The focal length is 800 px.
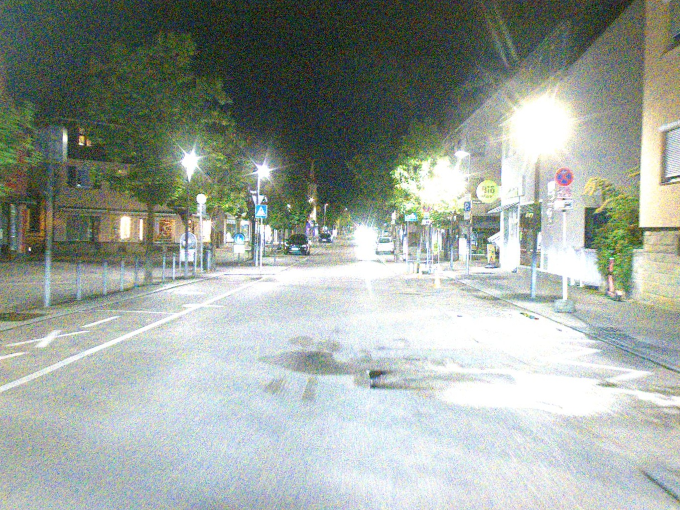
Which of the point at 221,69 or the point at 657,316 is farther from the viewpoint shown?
the point at 221,69

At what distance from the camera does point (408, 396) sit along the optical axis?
8.14 meters

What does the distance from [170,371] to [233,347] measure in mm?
2175

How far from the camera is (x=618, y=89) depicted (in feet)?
89.3

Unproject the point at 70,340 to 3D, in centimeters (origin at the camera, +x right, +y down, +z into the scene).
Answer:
(-405, 123, 1234)

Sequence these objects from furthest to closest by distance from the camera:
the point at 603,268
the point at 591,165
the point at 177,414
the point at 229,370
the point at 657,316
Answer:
the point at 591,165 → the point at 603,268 → the point at 657,316 → the point at 229,370 → the point at 177,414

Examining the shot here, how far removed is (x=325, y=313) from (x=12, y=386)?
31.2 ft

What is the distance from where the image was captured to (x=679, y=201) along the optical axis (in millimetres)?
17798

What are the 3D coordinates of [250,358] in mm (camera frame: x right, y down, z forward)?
(-1187, 1310, 10770)

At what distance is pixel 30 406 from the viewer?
774 centimetres

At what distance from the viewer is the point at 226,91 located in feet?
84.2

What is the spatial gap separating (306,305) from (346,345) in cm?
755

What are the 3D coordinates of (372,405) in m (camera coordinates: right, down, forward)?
(0.31, 1.36, 7.66)

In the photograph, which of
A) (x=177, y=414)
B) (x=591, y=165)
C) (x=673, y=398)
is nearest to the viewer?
(x=177, y=414)

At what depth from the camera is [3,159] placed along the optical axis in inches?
562

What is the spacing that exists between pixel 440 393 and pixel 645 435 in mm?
2252

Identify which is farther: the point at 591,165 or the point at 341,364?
the point at 591,165

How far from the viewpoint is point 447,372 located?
31.7 feet

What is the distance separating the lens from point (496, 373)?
9594 millimetres

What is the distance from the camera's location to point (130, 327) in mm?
14276

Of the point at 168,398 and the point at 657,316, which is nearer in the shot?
the point at 168,398

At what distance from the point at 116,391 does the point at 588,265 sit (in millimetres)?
20192

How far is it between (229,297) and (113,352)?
35.0 ft
